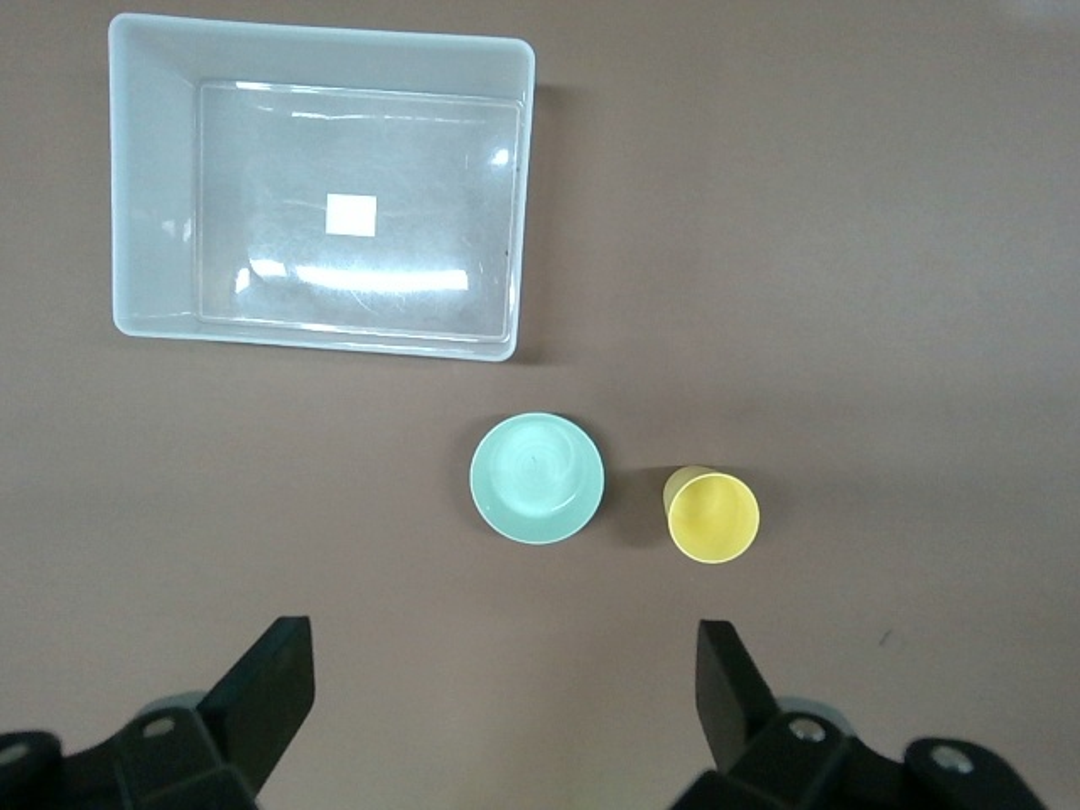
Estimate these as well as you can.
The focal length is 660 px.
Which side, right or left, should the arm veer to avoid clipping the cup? left
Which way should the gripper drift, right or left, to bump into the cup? right
